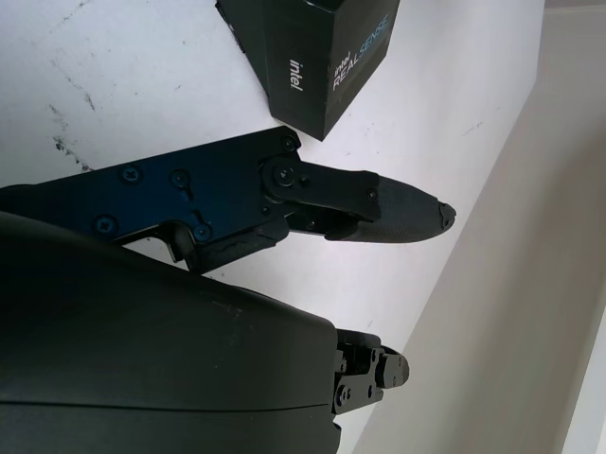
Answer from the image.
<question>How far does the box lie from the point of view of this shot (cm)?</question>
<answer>18.4 centimetres</answer>
